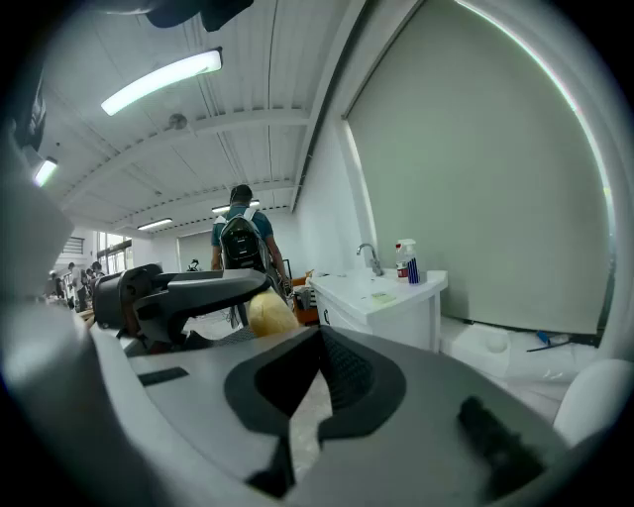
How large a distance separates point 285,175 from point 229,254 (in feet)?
8.618

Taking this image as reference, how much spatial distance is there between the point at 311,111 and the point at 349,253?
68.97 inches

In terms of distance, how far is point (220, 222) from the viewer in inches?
41.50

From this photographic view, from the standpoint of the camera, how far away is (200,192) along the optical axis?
276.3 centimetres

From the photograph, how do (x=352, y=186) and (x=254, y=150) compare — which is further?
(x=254, y=150)

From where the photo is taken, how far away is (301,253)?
4307 mm

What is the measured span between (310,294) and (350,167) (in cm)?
159.2

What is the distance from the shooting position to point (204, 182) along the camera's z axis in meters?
2.478

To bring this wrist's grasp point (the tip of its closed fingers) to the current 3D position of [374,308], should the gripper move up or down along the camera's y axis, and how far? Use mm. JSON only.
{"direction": "down", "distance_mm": 165}

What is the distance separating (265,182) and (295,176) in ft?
2.360

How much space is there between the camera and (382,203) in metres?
1.226

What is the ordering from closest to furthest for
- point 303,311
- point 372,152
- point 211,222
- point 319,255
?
point 372,152 < point 303,311 < point 319,255 < point 211,222

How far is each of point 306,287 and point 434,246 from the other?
160.0 centimetres

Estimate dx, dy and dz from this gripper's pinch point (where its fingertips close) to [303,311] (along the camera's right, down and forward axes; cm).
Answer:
(-21.9, 80.4, 186.2)

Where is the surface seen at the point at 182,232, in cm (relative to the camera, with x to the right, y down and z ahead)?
(-414.2, -51.6, 358.3)

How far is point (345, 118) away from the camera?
4.668 feet

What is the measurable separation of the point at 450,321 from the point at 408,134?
50.91 inches

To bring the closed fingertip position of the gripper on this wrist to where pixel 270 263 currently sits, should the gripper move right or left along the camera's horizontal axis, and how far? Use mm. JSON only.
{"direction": "left", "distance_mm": 373}

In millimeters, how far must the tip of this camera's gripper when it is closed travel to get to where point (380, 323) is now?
527

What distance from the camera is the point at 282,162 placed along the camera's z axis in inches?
101.78

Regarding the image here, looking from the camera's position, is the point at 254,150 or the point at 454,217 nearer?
the point at 454,217

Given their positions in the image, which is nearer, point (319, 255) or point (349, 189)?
point (349, 189)

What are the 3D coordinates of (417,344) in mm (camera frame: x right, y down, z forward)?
(507, 495, 623)

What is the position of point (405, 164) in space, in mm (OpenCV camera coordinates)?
(614, -607, 908)

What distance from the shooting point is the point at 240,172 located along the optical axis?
8.324ft

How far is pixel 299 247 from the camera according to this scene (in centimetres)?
431.8

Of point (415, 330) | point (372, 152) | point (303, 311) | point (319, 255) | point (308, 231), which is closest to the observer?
point (415, 330)
